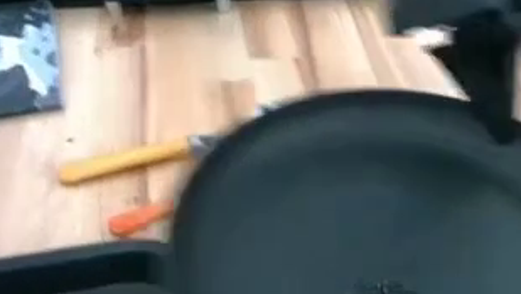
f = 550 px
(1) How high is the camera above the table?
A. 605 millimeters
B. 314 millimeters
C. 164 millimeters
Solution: B
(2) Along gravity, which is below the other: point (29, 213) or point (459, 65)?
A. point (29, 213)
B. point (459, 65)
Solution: A
